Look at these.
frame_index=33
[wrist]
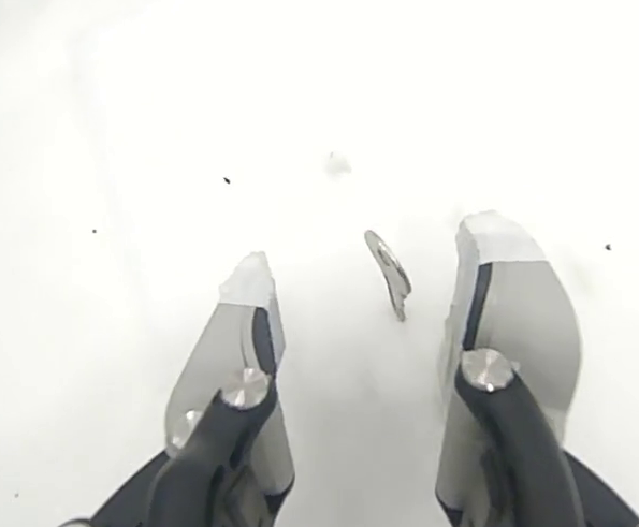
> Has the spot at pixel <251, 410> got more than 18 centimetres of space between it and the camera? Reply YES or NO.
NO
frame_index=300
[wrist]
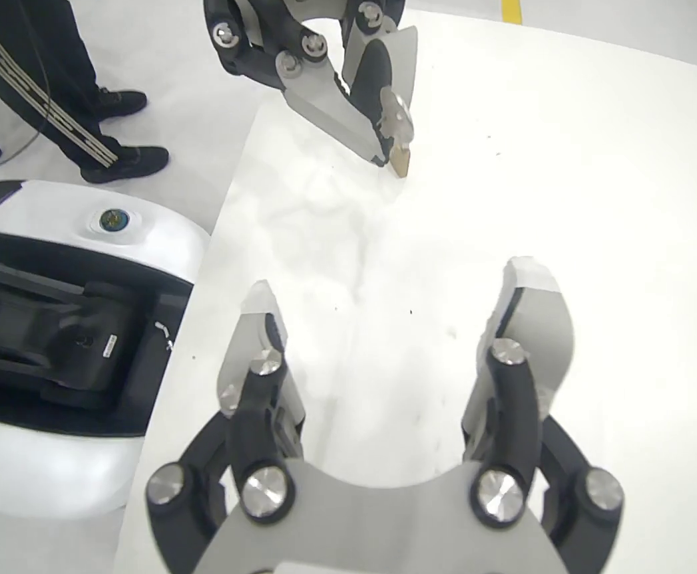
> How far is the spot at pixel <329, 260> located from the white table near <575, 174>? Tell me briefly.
Roughly 25.3 centimetres.
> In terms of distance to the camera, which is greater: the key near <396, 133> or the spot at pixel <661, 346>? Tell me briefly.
Farther: the spot at pixel <661, 346>
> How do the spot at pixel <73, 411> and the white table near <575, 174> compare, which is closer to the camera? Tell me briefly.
The white table near <575, 174> sits closer.
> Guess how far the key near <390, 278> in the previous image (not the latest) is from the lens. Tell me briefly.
Estimated at 14.9 centimetres.
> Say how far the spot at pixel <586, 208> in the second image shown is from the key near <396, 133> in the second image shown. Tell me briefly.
Around 25.4 centimetres, point to point.
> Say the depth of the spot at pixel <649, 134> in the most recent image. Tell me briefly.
The camera is 30.6 centimetres from the spot at pixel <649, 134> in the most recent image.
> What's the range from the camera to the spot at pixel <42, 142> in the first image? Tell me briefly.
The spot at pixel <42, 142> in the first image sits about 19.2 centimetres away.
